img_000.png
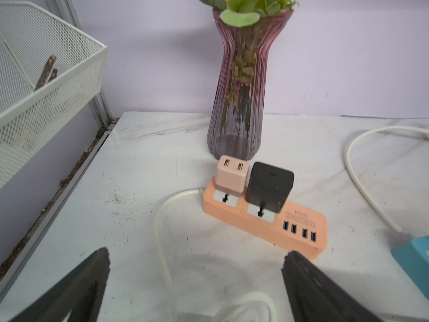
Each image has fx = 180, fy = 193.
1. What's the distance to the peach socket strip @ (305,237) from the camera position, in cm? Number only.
22.9
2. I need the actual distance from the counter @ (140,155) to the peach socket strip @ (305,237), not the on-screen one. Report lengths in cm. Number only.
29.9
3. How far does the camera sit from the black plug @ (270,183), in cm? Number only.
21.4
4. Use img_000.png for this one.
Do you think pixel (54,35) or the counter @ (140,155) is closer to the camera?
pixel (54,35)
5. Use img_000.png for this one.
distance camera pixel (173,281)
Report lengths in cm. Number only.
21.3
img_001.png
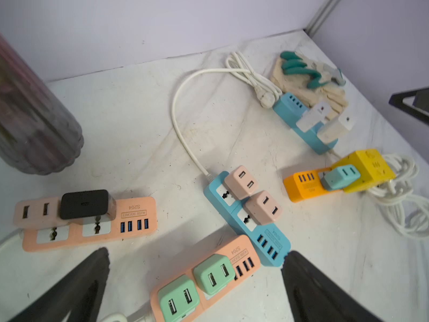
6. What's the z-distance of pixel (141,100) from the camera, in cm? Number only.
35.9
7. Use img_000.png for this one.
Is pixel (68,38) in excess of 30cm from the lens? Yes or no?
No
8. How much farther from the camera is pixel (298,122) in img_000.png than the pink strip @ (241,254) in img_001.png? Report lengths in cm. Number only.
17.2
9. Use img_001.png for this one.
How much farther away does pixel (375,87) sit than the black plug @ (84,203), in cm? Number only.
44.8
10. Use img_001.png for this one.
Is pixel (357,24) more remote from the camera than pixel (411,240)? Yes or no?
Yes
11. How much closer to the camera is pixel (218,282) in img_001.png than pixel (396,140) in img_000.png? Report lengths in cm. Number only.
20.6
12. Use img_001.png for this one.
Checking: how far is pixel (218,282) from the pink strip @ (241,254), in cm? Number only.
7.3
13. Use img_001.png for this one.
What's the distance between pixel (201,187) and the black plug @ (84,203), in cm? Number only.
18.3
